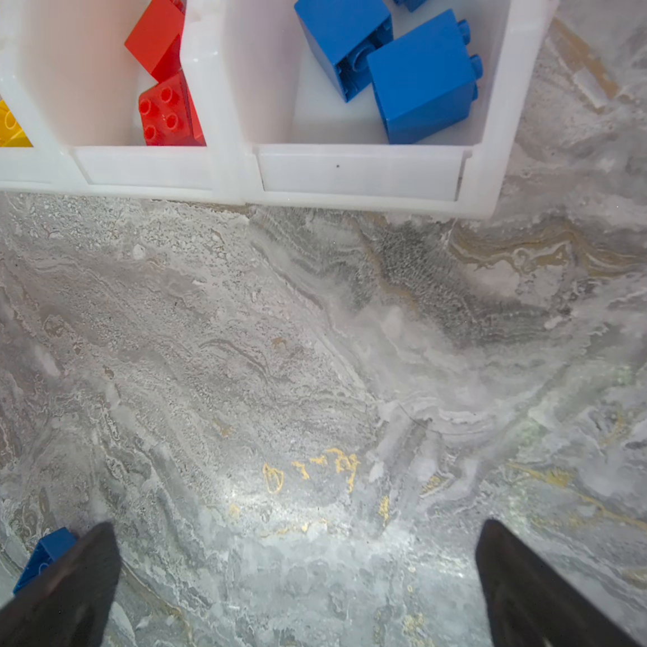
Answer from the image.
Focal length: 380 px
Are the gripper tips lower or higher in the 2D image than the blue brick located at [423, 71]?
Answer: In the 2D image, the gripper tips appear lower than the blue brick located at [423, 71].
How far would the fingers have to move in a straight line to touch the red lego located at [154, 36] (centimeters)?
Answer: Distance from the claw tips to the red lego located at [154, 36] is estimated at 27.6 centimeters.
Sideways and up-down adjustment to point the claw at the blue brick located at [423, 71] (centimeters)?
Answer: Before approaching the blue brick located at [423, 71], the arm must first move 5.8 centimeters right and 10.7 centimeters up.
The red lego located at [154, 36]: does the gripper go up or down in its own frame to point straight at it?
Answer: In the gripper's frame, pointing straight at the red lego located at [154, 36] requires the gripper to move up.
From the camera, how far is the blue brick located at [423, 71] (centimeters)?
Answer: Relative to the camera, the blue brick located at [423, 71] sits at a depth of 16.4 centimeters.
